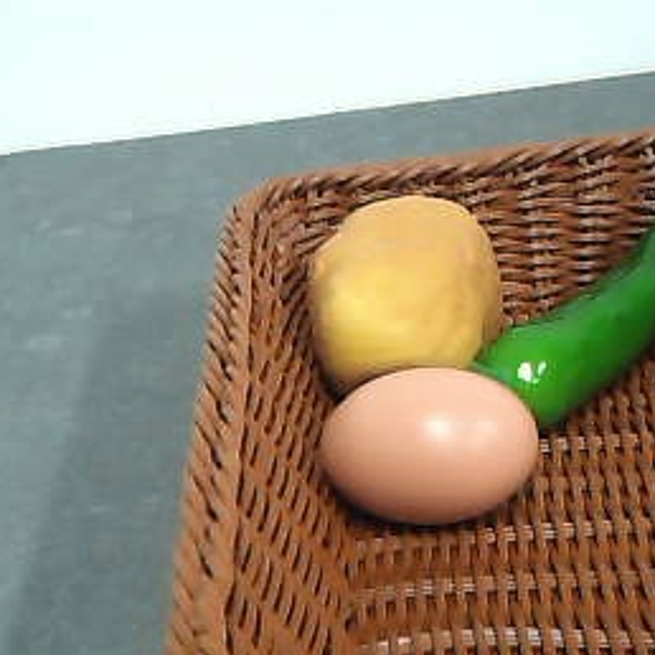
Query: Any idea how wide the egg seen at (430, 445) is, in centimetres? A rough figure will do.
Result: Approximately 6 cm.
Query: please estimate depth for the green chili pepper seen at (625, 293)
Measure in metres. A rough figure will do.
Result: Approximately 0.37 m.
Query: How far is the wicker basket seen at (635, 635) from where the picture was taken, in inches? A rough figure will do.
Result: Approximately 11 in.
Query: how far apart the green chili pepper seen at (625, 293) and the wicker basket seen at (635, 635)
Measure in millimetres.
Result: Approximately 130 mm.
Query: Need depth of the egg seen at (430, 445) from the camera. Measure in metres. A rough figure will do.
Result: Approximately 0.30 m.
